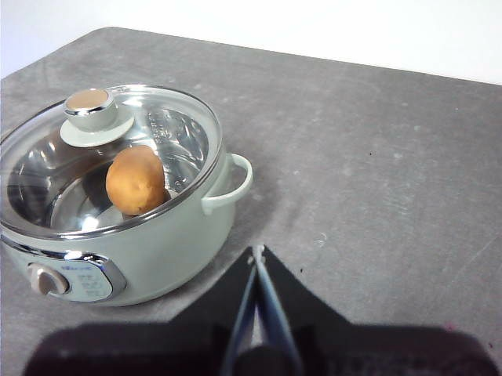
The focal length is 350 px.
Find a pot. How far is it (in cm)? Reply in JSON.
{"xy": [79, 251], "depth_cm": 30.1}
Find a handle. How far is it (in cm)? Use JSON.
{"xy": [216, 201], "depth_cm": 33.3}
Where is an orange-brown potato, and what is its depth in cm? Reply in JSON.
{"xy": [136, 191], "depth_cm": 38.2}
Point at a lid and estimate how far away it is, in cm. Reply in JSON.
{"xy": [55, 197], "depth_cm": 42.6}
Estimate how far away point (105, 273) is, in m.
0.319
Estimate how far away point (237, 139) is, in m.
0.589
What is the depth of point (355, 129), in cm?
59.1
